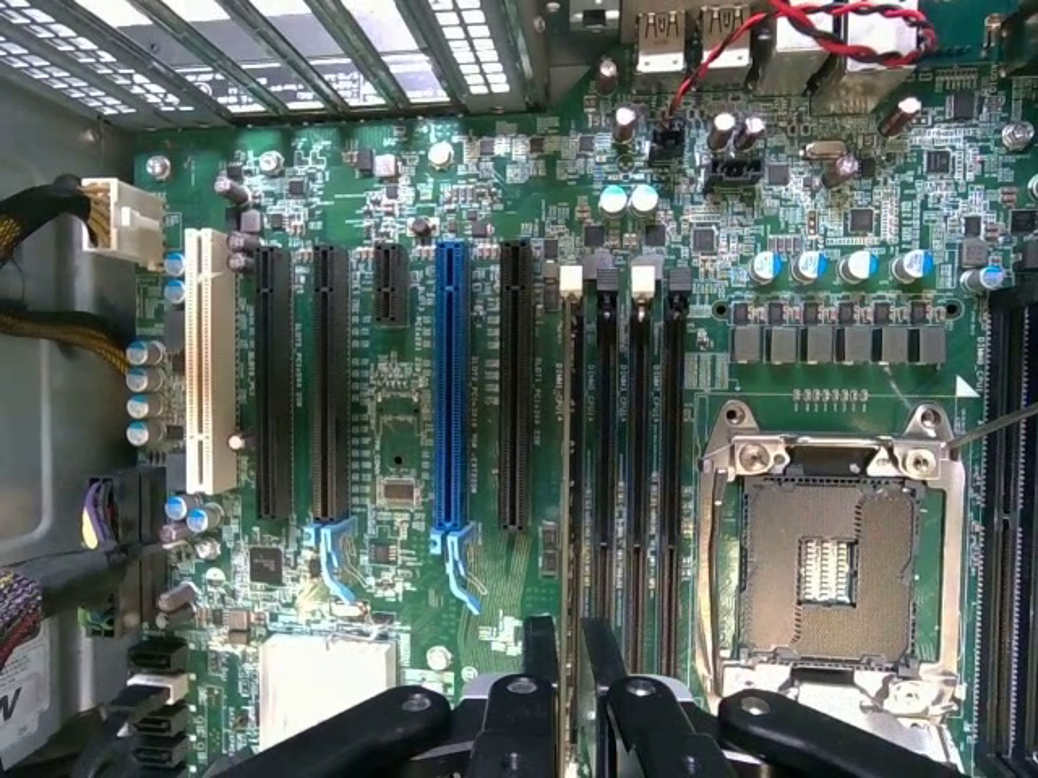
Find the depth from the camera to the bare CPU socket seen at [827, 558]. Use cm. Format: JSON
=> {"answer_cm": 19.4}
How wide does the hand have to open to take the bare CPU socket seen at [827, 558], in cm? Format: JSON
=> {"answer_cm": 4.9}
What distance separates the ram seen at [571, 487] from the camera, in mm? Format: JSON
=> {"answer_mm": 197}
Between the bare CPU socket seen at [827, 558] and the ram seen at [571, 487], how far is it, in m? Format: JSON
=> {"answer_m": 0.081}
